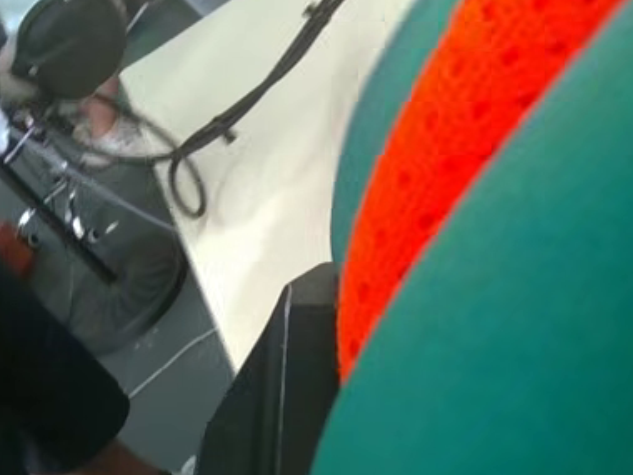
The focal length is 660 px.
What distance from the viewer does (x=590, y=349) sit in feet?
0.150

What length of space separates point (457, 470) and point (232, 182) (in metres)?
0.409

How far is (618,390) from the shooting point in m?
0.045

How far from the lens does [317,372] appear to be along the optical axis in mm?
70

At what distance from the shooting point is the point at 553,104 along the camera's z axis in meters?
0.053

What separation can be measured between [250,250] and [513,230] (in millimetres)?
344

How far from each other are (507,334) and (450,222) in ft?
0.040

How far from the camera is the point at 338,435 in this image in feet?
0.198

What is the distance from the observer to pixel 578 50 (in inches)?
2.19

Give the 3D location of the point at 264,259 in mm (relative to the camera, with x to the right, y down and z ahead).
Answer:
(-30, 12, 379)

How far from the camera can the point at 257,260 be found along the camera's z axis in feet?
1.249

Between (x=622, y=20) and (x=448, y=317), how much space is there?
0.027 metres

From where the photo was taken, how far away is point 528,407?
0.047m

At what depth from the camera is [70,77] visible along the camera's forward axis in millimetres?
350

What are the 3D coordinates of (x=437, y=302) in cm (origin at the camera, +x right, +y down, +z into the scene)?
(1.0, 0.5, 5.3)

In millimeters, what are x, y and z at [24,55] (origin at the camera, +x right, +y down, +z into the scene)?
(-148, -92, 332)
